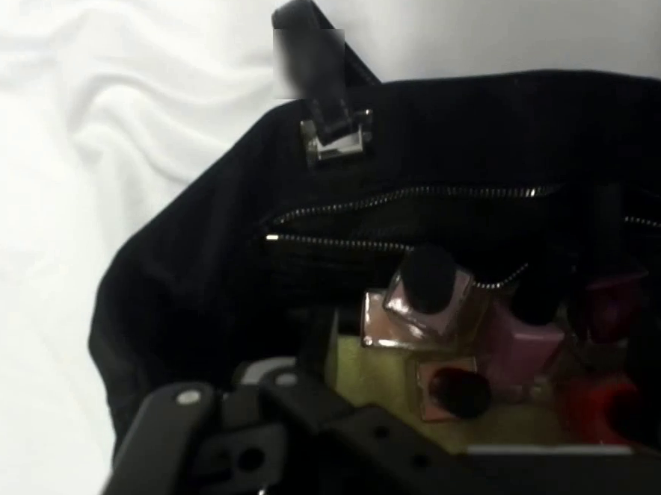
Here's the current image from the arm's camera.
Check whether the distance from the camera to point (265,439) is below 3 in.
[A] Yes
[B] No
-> B
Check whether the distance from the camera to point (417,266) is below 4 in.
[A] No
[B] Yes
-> A
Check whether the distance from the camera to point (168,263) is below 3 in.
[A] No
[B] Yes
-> A
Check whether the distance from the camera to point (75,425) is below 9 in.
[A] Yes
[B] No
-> B
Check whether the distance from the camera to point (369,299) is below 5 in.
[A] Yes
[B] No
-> B
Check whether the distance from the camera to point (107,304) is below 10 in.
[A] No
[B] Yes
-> B
